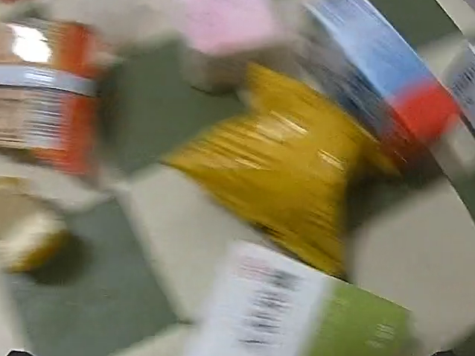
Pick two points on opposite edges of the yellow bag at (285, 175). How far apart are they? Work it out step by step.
Actual span ≈ 6.6 cm
Edges: (251, 225), (335, 104)
Apparent span = √((335 - 251)² + (225 - 104)²) = 147 px
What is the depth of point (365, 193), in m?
0.231
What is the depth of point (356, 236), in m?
0.225
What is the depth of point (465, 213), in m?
0.230
